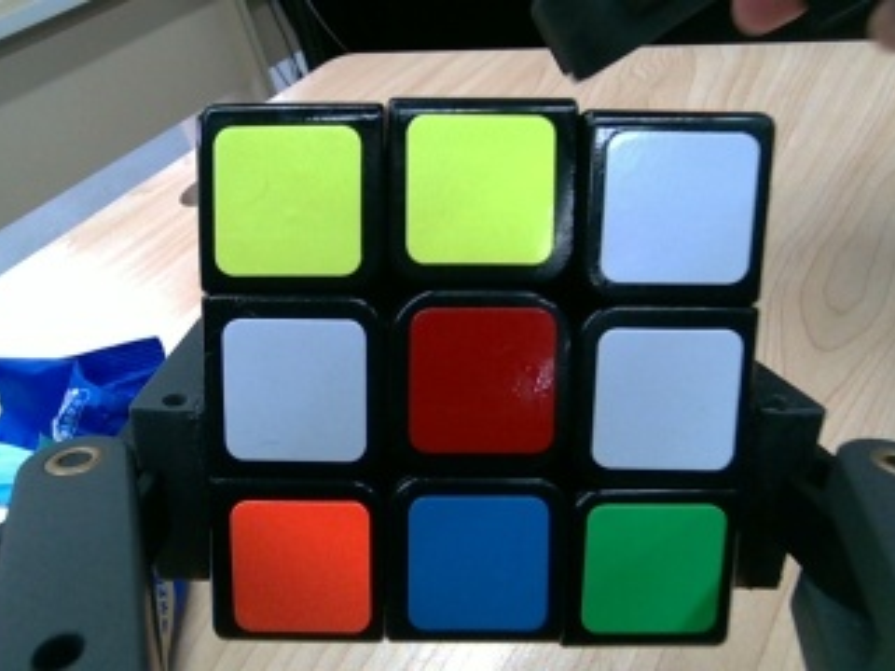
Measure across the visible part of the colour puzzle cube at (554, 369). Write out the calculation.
True size ≈ 6.1 cm
Endpoints: (205, 365), (750, 372)
Size in the image = √((750 - 205)² + (372 - 365)²) = 545 px
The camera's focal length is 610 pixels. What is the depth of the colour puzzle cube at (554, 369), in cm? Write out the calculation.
Depth = focal length × true size / size in the image = 610 × 6.1 / 545 = 6.8 cm
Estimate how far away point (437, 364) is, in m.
0.068
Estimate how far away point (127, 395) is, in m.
0.212
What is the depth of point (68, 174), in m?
1.468
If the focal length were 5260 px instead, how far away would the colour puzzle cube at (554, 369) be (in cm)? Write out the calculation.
Depth = focal length × true size / size in the image = 5260 × 6.1 / 545 = 58.9 cm
